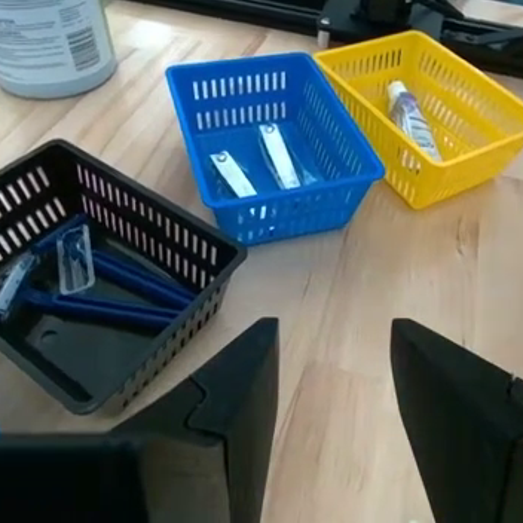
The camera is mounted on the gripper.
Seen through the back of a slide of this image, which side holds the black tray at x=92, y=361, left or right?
Right.
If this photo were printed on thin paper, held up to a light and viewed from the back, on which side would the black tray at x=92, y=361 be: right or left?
Right.
